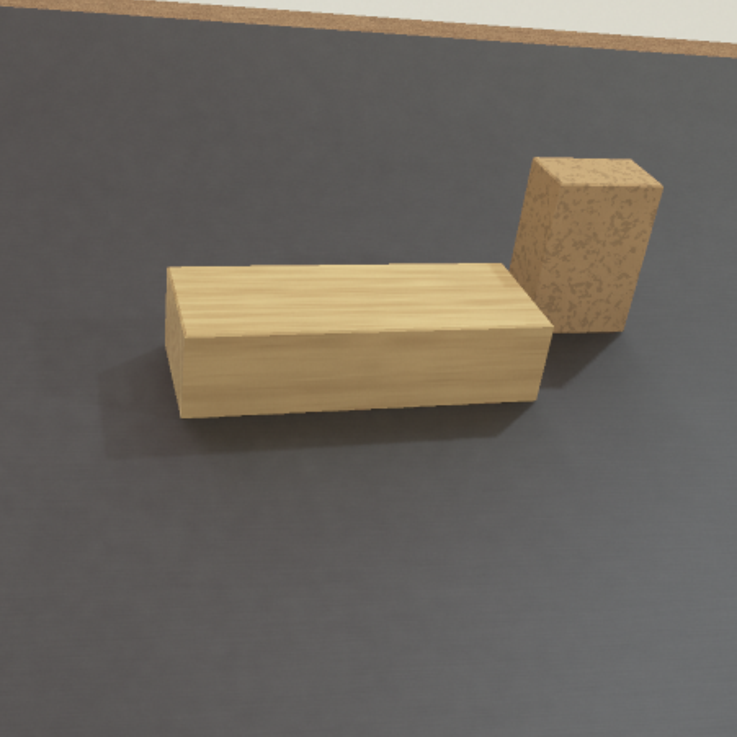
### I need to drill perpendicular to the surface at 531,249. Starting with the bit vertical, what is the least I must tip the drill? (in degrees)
90

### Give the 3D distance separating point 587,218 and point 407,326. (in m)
0.104

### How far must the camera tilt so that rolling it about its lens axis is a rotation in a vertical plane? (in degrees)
31

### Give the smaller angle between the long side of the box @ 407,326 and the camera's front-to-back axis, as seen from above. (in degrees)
70

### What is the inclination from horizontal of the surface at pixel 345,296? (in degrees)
0

